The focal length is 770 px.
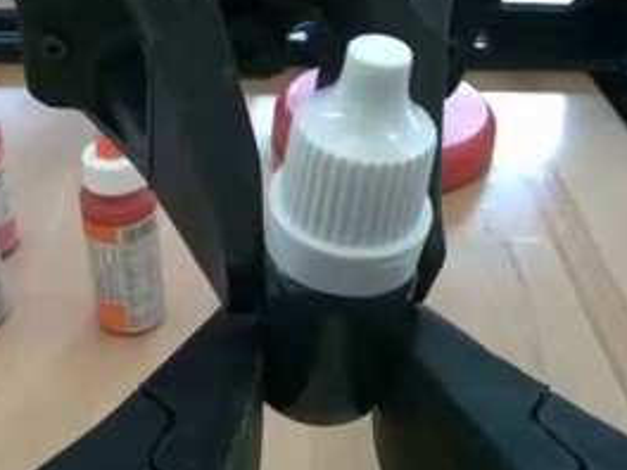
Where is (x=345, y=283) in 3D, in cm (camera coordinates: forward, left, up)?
(8.5, -0.3, -0.5)

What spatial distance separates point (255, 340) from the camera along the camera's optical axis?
88 millimetres

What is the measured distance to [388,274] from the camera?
0.280 ft

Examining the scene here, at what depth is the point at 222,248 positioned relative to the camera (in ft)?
0.311

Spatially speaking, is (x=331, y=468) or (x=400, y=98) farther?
(x=331, y=468)

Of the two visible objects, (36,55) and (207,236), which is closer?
(207,236)

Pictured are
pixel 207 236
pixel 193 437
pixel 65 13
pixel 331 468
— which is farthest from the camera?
pixel 331 468

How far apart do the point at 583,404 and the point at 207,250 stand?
30.2cm

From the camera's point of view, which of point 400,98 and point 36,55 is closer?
point 400,98

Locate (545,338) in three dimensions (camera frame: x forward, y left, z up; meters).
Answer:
(0.394, -0.111, -0.050)

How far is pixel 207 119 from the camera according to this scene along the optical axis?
10.0 centimetres

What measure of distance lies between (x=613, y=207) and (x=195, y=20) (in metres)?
0.429

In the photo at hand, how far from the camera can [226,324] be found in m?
0.091

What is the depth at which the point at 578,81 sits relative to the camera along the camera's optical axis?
634 millimetres

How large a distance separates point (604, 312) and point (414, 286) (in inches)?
13.54

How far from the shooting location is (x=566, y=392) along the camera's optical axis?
1.201 feet

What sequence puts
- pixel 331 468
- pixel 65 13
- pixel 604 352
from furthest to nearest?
pixel 604 352 → pixel 331 468 → pixel 65 13

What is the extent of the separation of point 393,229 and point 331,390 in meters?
0.023

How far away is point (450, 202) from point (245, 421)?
1.389ft

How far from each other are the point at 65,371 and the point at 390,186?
1.008 feet

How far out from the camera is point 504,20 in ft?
0.597

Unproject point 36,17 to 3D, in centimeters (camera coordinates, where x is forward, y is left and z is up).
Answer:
(13.0, 4.9, 3.9)

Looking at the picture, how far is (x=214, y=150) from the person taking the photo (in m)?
0.098
